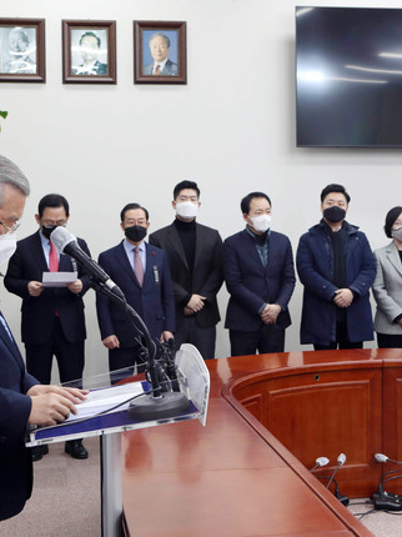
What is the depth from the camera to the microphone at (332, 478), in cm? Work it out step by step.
Opposite edges: (344, 453), (336, 497)
Physical size parallel to the image plane: about 21.0 cm
Apparent size = sqrt((344 - 336)^2 + (497 - 453)^2) = 45 px
Focal length: about 690 px
Depth = focal length * physical size / apparent size = 690 * 21.0 / 45 = 322.0 cm
